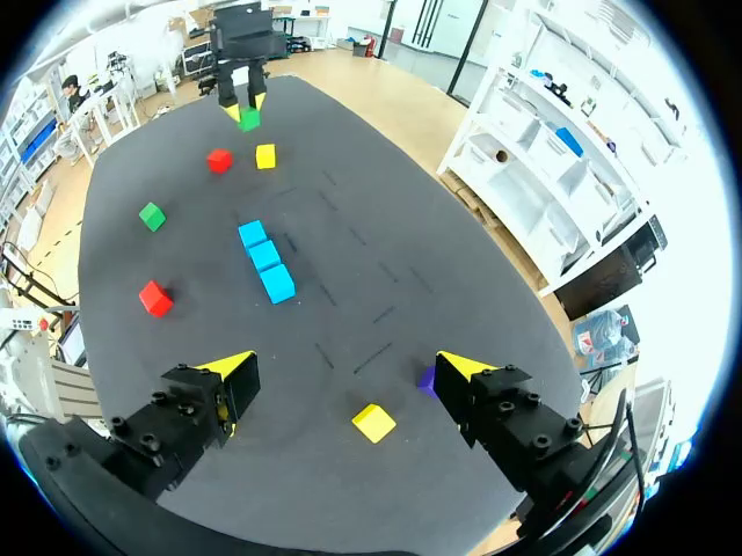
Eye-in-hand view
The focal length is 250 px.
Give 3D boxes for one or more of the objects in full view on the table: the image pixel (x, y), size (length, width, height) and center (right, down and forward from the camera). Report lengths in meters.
1. yellow cube: [373, 422]; [0.034, 0.030, 0.032]; [0.003, 0.149, 0.223] m
2. blue cube: [278, 284]; [0.033, 0.030, 0.029]; [-0.103, 0.010, 0.264] m

